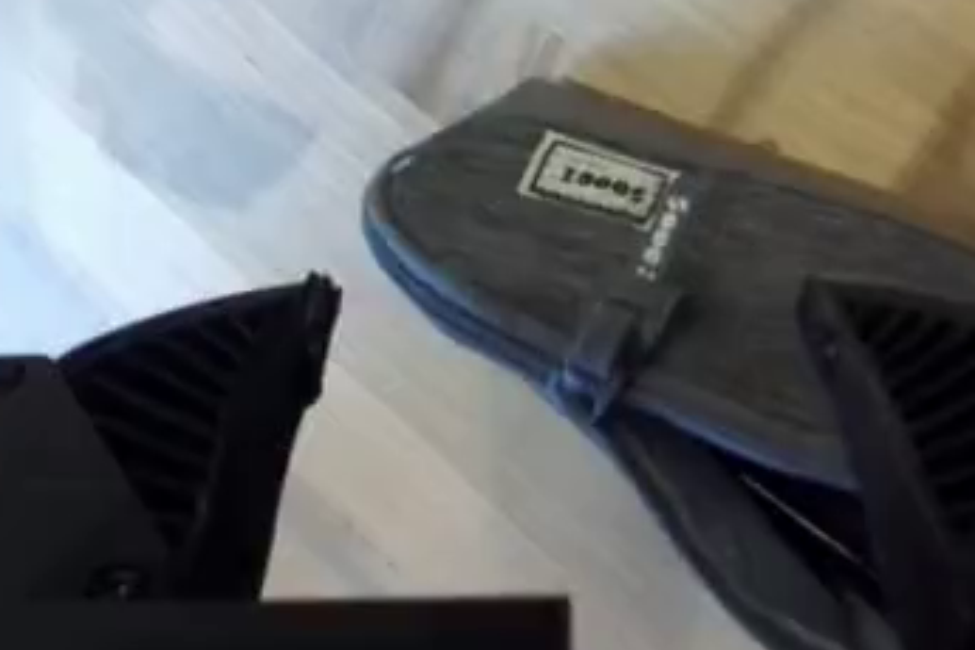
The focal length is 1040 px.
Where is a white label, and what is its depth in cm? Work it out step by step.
Position in the image: (586, 176)
Edge pixels: (530, 161), (657, 200)
Apparent size = sqrt((657 - 530)**2 + (200 - 161)**2) = 133 px
Physical size ~ 3.4 cm
Distance from the camera = focal length * physical size / apparent size = 1040 * 3.4 / 133 = 26.6 cm
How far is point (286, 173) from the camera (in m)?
0.35
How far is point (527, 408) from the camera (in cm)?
32.9
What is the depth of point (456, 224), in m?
0.24
